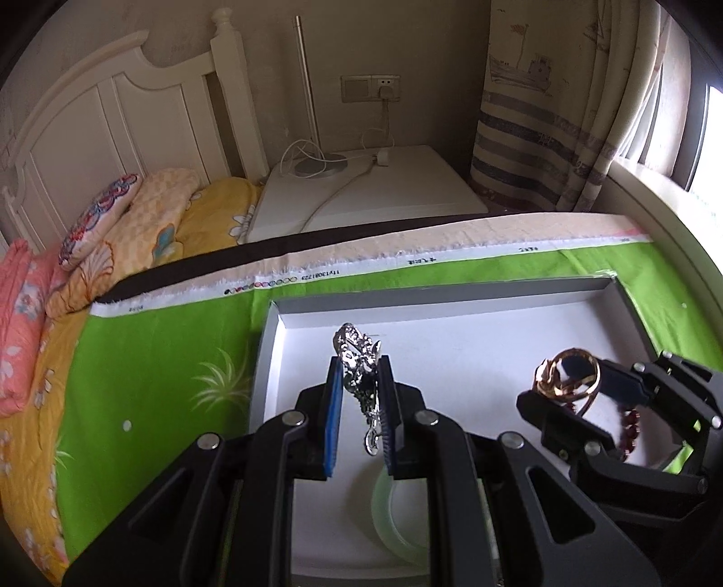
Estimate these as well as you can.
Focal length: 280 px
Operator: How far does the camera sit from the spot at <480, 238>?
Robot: 25.6 cm
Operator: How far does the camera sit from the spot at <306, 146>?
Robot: 72.6 cm
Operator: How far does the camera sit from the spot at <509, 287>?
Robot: 18.0 cm
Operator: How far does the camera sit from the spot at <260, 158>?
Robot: 73.3 cm
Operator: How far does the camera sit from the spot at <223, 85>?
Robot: 52.6 cm
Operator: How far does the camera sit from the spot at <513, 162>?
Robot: 51.8 cm
